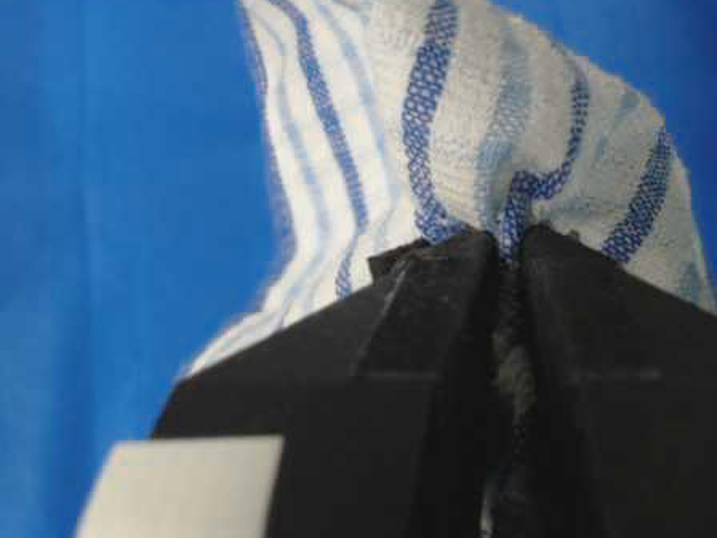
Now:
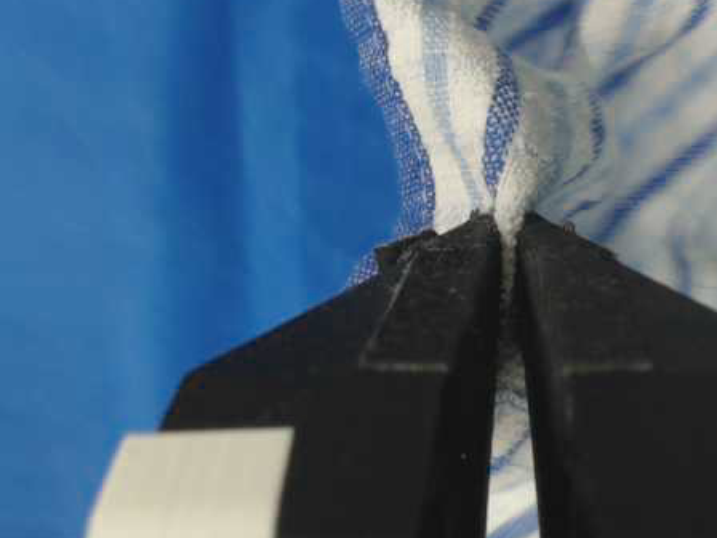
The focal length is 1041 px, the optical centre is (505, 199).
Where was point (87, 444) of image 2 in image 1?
out of view
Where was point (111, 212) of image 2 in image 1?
out of view
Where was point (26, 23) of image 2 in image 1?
out of view
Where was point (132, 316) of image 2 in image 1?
out of view
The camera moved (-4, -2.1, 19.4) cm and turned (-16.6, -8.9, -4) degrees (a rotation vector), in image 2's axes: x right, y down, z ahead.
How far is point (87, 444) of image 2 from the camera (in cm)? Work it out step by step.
Same point in image 1: out of view, so can't triangulate
Depth ≈ 30.2 cm
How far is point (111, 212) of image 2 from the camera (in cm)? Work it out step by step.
Same point in image 1: out of view, so can't triangulate
Depth ≈ 31.5 cm
